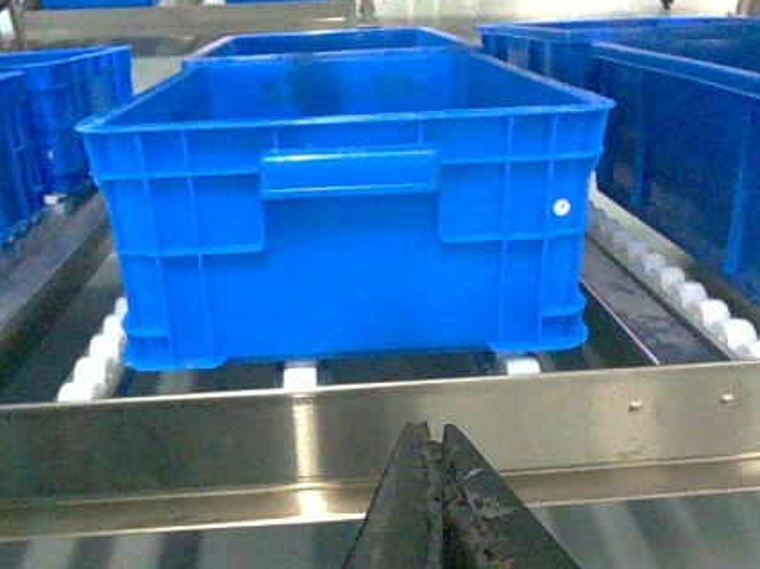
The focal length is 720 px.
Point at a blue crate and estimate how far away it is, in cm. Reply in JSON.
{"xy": [387, 201], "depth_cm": 43.6}
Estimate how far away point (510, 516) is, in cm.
8.0
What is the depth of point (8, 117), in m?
0.792
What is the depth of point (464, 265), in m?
0.459
